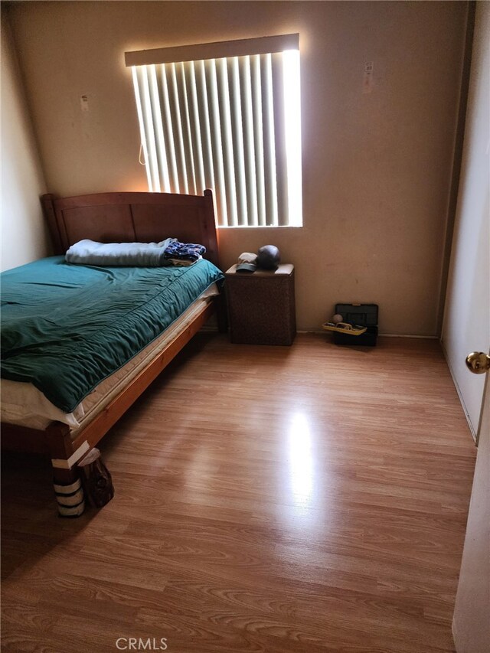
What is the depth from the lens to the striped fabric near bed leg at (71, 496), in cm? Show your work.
Edge pixels: (67, 484), (73, 517)
Real size across the line of sight ≈ 13.8 cm
Apparent size = √((73 - 67)² + (517 - 484)²) = 34 px
Focal length ≈ 430 px
Depth = focal length × real size / apparent size = 430 × 13.8 / 34 = 174.5 cm
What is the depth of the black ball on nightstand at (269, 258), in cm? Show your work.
Edge pixels: (268, 245), (268, 271)
Real size across the line of sight ≈ 18.9 cm
Apparent size = 271 - 245 = 26 px
Depth = focal length × real size / apparent size = 430 × 18.9 / 26 = 312.6 cm
